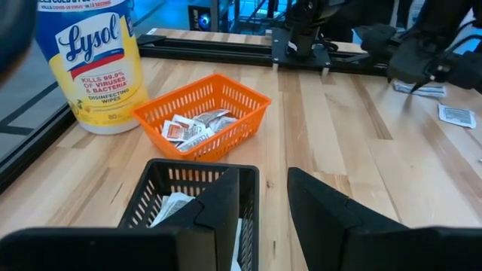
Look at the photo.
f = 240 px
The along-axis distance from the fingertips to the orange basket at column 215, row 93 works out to 30.8 centimeters.
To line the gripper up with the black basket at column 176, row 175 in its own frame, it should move 8.1 centimeters to the left and 7.2 centimeters down.
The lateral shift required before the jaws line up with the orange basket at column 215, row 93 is 5.7 centimeters to the left.
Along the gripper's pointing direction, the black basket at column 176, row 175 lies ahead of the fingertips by 13.5 centimeters.
